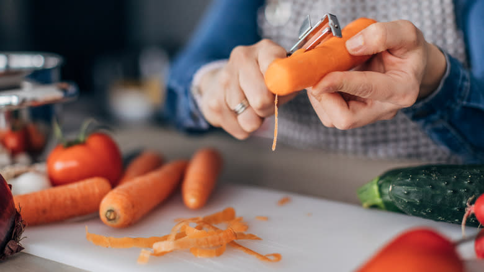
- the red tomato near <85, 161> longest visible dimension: 82 millimetres
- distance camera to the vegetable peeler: 444 millimetres
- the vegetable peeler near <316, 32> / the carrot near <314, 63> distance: 44 millimetres
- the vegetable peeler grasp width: 25 millimetres
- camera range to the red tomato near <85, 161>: 570 millimetres
